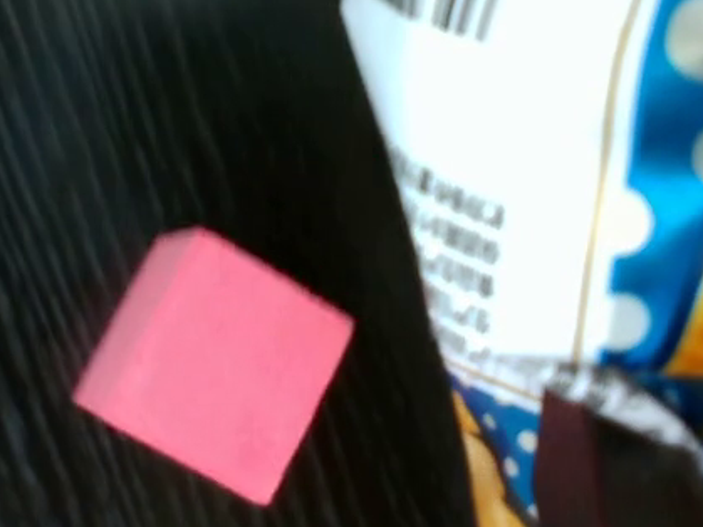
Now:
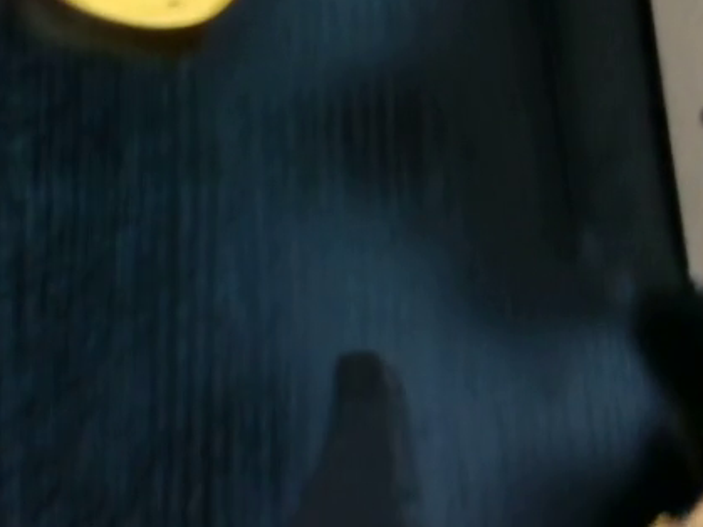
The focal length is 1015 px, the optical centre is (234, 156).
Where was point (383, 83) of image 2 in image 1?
out of view
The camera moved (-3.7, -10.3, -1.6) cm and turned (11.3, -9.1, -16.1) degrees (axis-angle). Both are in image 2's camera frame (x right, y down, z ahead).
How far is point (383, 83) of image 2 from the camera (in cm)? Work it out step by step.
Same point in image 1: out of view, so can't triangulate
Estimated depth ≈ 25.6 cm
